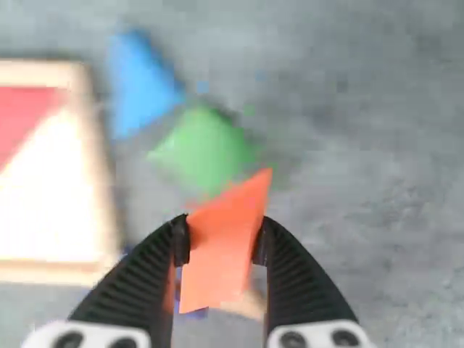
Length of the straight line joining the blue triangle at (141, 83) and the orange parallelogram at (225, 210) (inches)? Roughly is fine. Roughly 3 in.
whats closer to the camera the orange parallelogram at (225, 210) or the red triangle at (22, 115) the orange parallelogram
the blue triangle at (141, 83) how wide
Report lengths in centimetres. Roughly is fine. Approximately 3 cm.
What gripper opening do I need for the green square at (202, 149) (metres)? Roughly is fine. Around 0.04 m across.
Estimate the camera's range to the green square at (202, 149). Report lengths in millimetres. Estimated at 157 mm.
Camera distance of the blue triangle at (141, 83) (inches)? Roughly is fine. 6 in or so.
